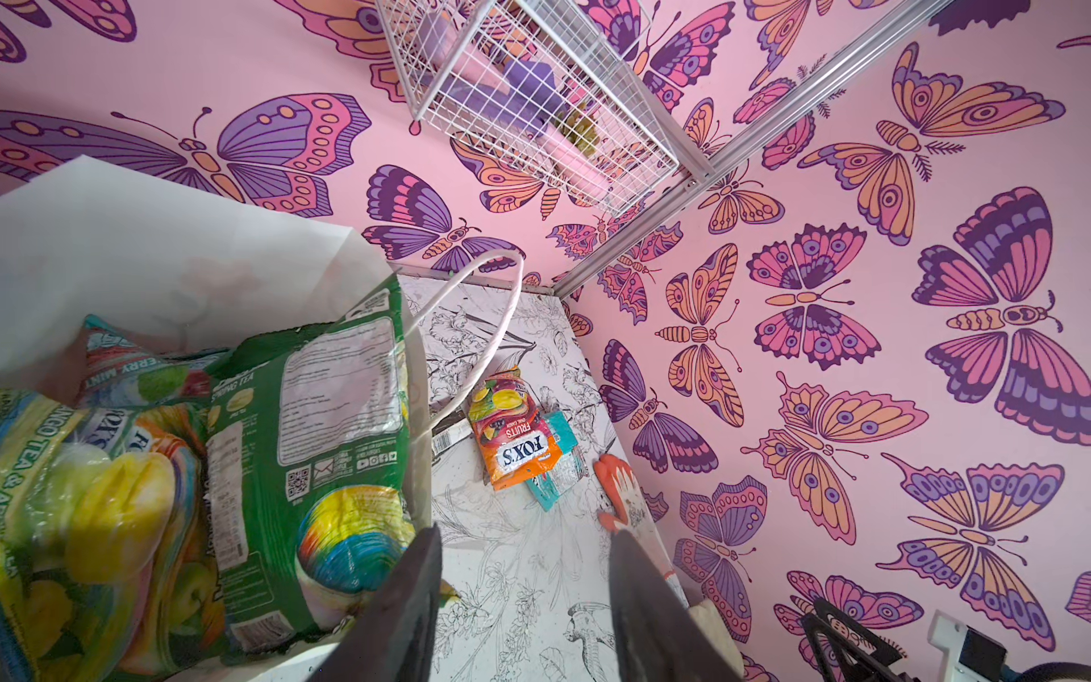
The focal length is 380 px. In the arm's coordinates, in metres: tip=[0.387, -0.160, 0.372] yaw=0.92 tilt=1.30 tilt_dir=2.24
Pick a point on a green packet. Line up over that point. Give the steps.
Green packet: pixel (308, 413)
Spot straight below the gripper: (332, 620)
Gap right in the image ≈ -0.038 m
Gap up in the image ≈ 0.075 m
Image right, in the arm's axes = (cos(yaw), sin(yaw)) = (cos(0.92), sin(0.92)) = (0.606, 0.796)
Image up, in the arm's axes = (-sin(yaw), cos(yaw)) = (-0.796, 0.606)
Move = gap right * image right + gap up * image up = -0.038 * (0.606, 0.796) + 0.075 * (-0.796, 0.606) = (-0.083, 0.015) m
Goal = tip + move = (0.387, -0.160) + (-0.083, 0.015) = (0.304, -0.145) m
Length of the move = sqrt((-0.083)^2 + 0.015^2) = 0.084 m
Lined up before moving (within 0.02 m)? 0.084 >= 0.02, so no
